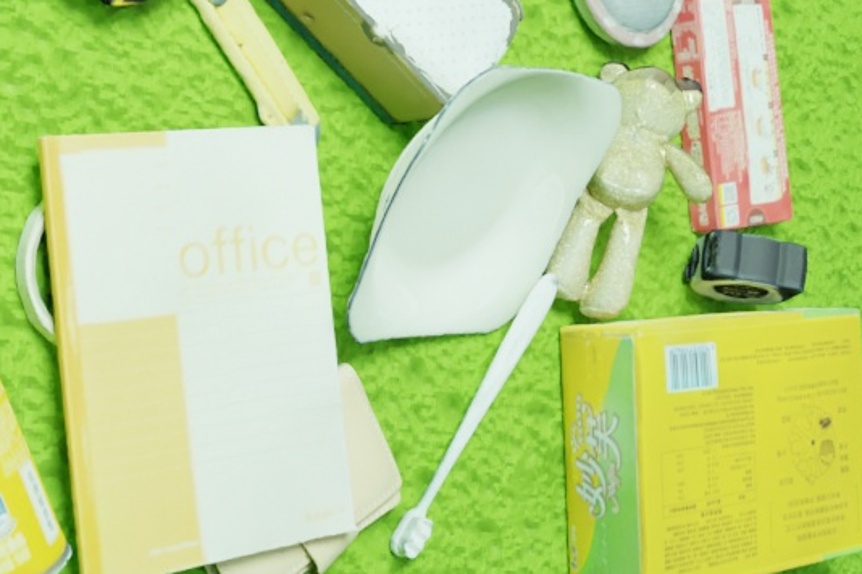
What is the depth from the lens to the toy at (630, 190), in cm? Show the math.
Edges: (660, 69), (595, 320)
Real size parallel to the image plane ≈ 15.4 cm
Size in the image = √((660 − 595)² + (320 − 69)²) = 259 px
Focal length ≈ 1480 px
Depth = focal length × real size / size in the image = 1480 × 15.4 / 259 = 88.0 cm
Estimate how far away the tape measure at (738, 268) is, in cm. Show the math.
Edges: (688, 259), (806, 280)
Real size parallel to the image plane ≈ 7.5 cm
Size in the image = √((806 − 688)² + (280 − 259)²) = 120 px
Depth = focal length × real size / size in the image = 1480 × 7.5 / 120 = 92.5 cm
